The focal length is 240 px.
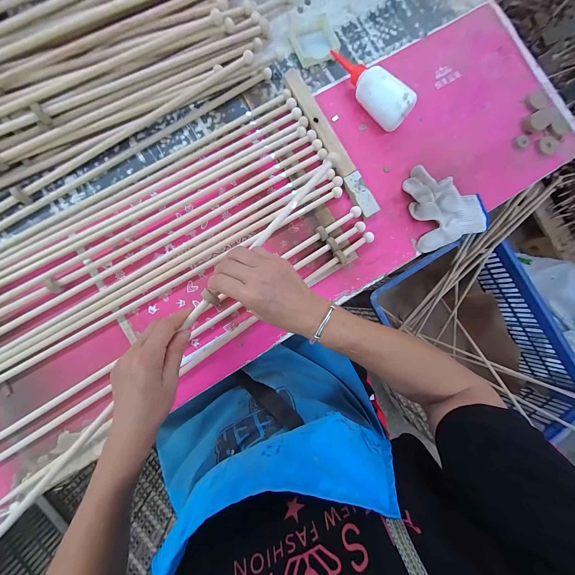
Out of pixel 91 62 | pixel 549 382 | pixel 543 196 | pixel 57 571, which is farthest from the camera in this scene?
pixel 549 382

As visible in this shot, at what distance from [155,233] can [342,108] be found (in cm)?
40.6

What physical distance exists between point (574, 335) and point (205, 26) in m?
1.39

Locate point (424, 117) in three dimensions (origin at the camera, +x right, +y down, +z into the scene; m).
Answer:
(0.260, -0.321, 0.463)

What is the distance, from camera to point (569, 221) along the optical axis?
102.6cm

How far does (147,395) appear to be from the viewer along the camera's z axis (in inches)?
10.33

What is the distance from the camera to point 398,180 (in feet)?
1.49

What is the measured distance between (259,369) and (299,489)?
0.799ft

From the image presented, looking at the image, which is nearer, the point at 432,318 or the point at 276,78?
the point at 276,78

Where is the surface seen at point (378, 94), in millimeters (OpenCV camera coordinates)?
(152, -322, 407)

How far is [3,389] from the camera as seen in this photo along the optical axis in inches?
14.62

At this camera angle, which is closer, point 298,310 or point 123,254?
point 298,310

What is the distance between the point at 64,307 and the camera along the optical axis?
0.38m

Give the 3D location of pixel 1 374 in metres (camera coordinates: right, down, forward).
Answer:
(-0.434, 0.132, 0.371)

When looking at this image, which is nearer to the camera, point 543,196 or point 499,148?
point 499,148

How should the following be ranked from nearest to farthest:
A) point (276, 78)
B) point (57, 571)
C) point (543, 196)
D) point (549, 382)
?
1. point (57, 571)
2. point (276, 78)
3. point (543, 196)
4. point (549, 382)

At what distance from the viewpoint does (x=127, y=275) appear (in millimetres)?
401

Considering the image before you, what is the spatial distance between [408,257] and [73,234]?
57.0 cm

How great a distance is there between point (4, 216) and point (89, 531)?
45.9 cm

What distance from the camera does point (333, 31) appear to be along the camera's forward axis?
45.4cm

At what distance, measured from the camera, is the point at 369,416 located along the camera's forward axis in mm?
403

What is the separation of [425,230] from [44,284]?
635 mm

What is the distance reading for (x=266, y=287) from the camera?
0.28m
